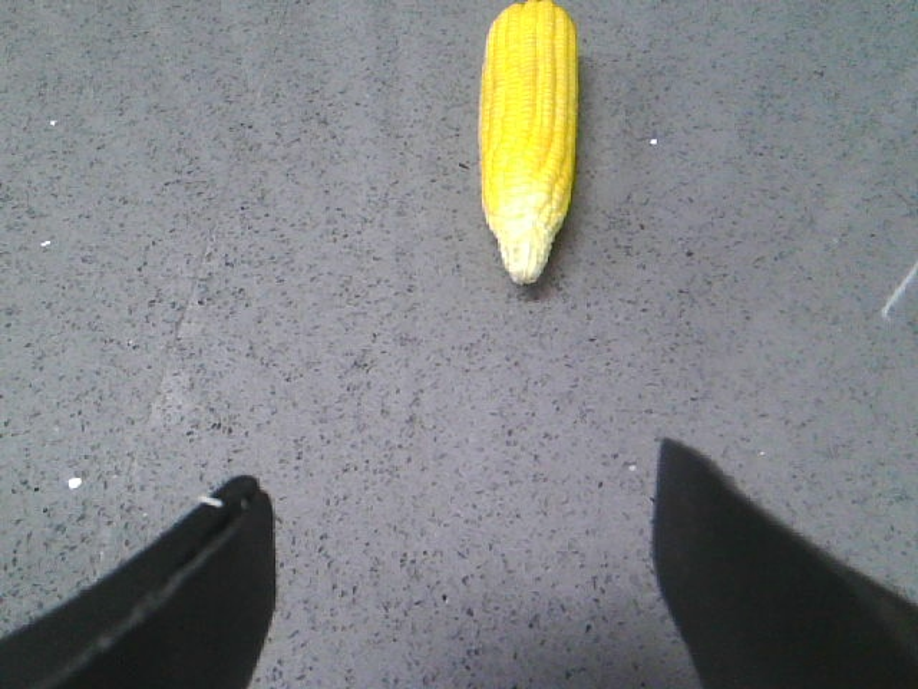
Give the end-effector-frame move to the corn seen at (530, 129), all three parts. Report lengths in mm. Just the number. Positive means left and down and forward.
-31, -41, +246

